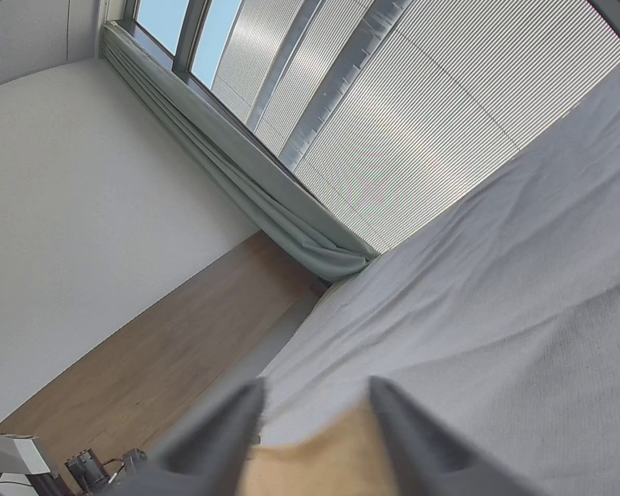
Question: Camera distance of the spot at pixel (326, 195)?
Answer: About 123.6cm

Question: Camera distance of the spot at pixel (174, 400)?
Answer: About 83.2cm

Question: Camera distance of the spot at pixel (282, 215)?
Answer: About 125.2cm

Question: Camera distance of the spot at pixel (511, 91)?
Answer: About 65.9cm

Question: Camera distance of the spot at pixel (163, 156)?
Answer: About 140.5cm

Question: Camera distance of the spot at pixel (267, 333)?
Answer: About 113.9cm

